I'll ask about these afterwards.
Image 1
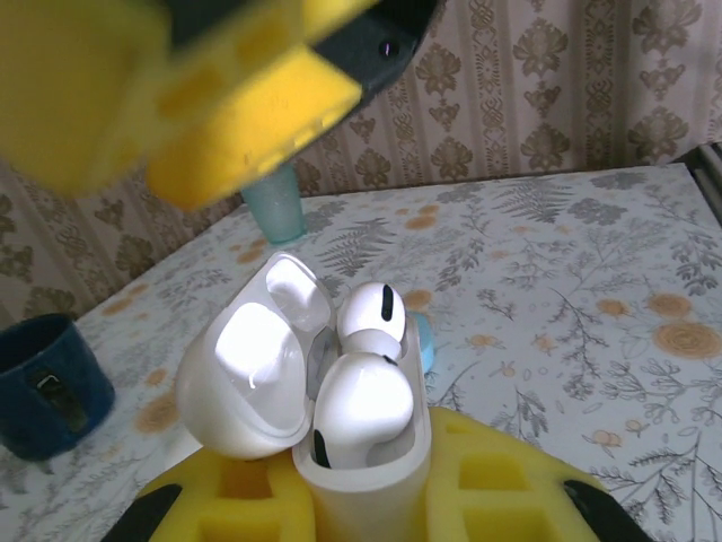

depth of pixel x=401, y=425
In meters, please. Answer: 0.06
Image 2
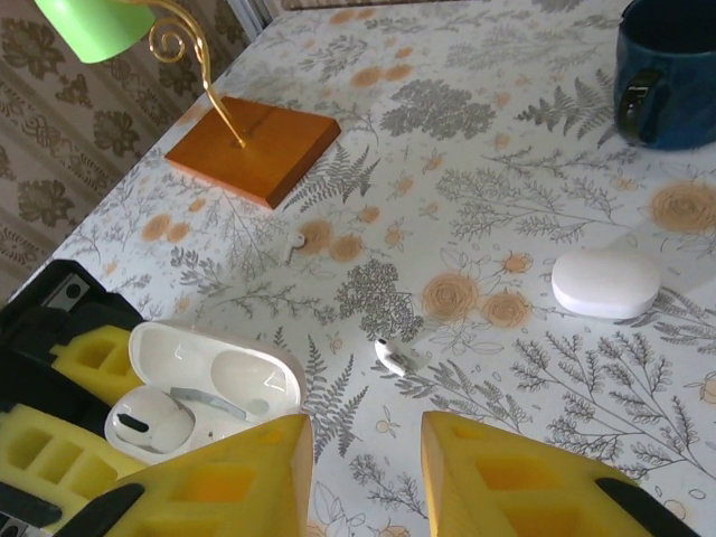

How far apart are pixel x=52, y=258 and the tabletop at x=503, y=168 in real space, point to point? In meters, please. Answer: 0.55
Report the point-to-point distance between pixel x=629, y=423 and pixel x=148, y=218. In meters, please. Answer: 0.52
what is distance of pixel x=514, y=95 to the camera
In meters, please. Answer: 0.42
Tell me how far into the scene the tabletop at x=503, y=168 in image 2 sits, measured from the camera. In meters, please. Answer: 0.37
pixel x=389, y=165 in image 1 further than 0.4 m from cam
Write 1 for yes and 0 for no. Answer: 1
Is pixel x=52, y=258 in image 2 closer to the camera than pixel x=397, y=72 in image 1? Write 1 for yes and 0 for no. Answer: 0
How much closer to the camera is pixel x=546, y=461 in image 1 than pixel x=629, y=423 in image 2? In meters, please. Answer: 0.17
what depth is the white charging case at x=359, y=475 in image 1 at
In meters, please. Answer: 0.06
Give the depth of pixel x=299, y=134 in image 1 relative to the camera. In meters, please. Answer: 0.12
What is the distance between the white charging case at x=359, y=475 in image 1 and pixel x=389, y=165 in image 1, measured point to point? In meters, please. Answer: 0.73
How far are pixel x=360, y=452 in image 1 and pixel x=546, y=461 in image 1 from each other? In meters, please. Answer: 0.03
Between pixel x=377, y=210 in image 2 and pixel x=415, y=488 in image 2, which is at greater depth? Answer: pixel x=377, y=210 in image 2
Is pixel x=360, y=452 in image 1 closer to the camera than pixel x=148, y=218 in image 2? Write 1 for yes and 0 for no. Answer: 1
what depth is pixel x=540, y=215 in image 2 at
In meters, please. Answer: 0.34
